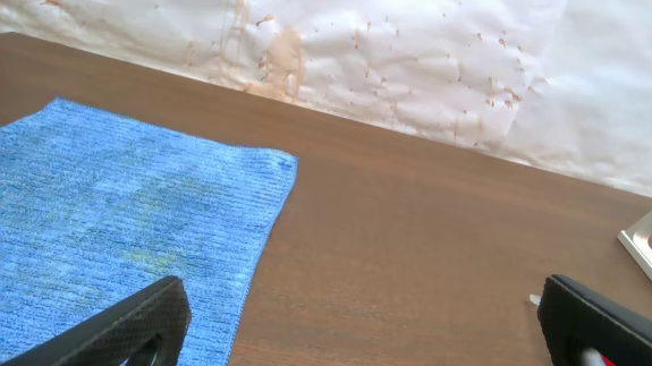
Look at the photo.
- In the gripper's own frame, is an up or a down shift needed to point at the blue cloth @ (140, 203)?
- down
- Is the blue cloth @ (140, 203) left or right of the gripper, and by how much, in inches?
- left 8.1 in
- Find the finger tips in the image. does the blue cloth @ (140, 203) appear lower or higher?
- higher
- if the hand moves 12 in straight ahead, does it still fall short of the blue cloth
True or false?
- false
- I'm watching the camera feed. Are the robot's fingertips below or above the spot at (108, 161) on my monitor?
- below
